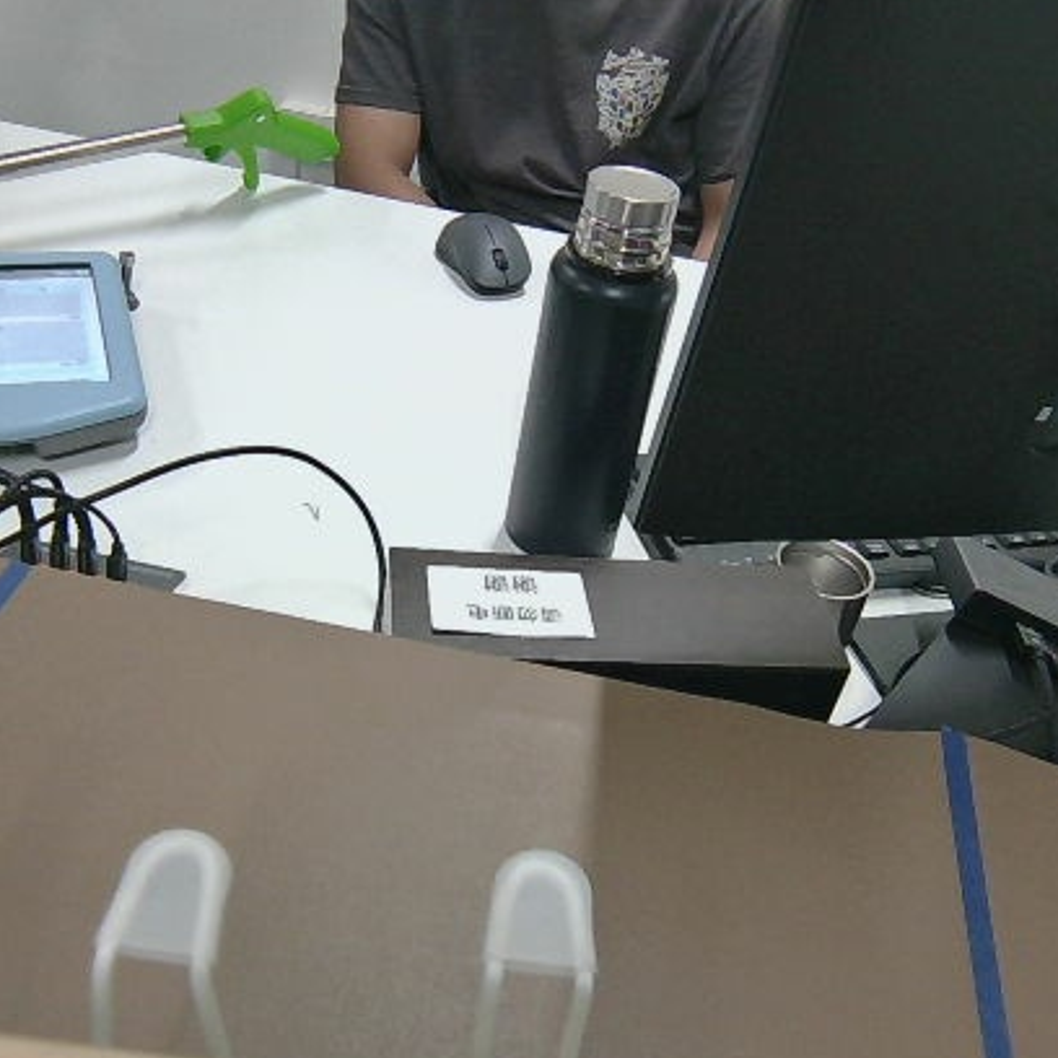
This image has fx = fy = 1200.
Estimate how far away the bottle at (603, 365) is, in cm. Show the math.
Physical span ≈ 6.5 cm
Endpoints: (536, 349), (652, 377)
Apparent span = √((652 − 536)² + (377 − 349)²) = 119 px
Depth = focal length × physical span / apparent span = 1200 × 6.5 / 119 = 65.5 cm
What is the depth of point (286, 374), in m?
0.845
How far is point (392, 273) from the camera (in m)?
0.986
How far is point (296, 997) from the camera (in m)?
0.375
